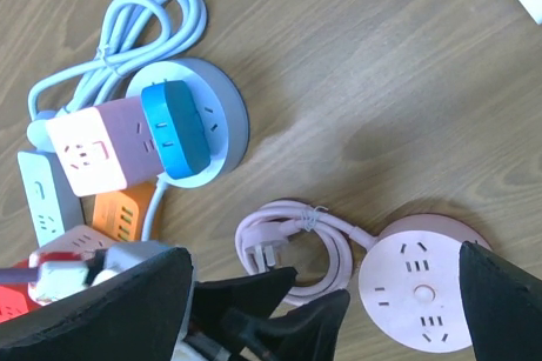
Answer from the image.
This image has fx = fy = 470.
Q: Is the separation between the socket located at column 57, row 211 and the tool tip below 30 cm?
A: no
